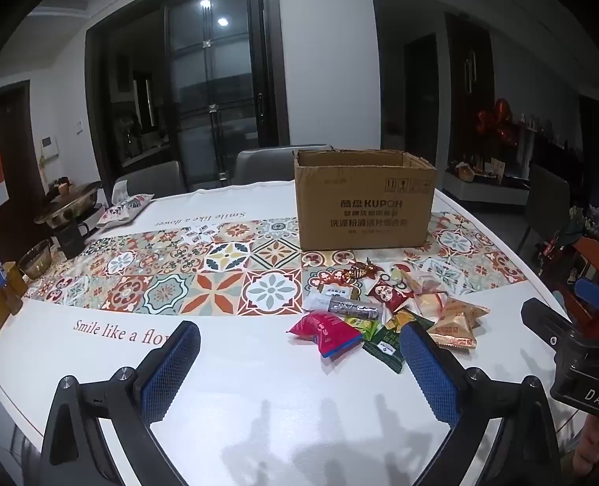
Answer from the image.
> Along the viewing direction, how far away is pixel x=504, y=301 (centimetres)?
around 27.2cm
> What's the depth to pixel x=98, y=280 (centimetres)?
around 38.5cm
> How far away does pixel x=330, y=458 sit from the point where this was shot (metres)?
around 0.148m
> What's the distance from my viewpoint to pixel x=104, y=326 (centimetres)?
around 27.9cm
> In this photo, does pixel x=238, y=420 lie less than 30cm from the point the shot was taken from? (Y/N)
Y
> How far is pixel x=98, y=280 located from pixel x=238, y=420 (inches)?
around 17.3in
